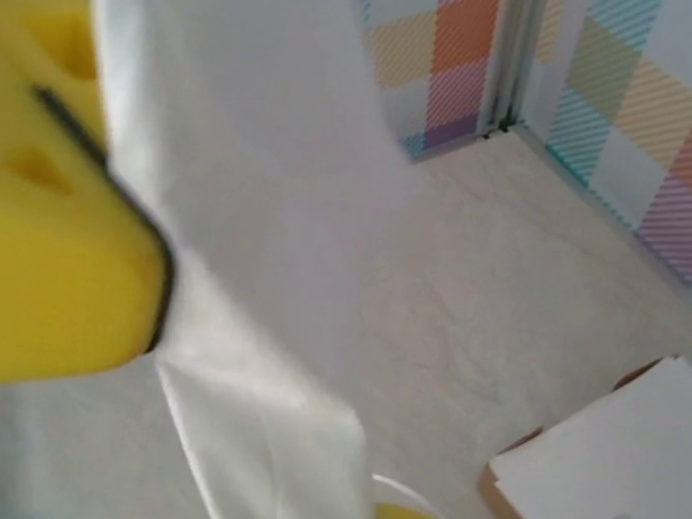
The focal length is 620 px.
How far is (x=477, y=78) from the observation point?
82.5cm

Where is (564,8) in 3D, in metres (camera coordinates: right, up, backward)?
(0.247, 0.282, -0.716)

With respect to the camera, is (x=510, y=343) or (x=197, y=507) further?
(x=510, y=343)

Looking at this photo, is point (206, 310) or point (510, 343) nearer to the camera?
point (206, 310)

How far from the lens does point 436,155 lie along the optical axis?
80.3cm

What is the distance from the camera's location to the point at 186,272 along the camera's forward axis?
0.061m

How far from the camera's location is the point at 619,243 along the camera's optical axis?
698mm

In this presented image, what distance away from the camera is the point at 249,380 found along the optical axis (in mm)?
63

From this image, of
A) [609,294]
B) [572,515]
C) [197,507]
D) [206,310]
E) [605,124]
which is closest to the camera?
[206,310]

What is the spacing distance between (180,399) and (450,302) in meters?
0.602

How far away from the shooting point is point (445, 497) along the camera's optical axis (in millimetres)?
518

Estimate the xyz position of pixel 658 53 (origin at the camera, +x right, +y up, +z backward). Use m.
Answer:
(0.306, 0.201, -0.620)

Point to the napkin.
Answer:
(246, 238)

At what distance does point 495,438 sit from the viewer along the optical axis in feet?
1.810

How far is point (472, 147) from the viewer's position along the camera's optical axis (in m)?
0.804

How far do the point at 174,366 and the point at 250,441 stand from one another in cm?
1.1

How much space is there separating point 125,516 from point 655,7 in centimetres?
67.9
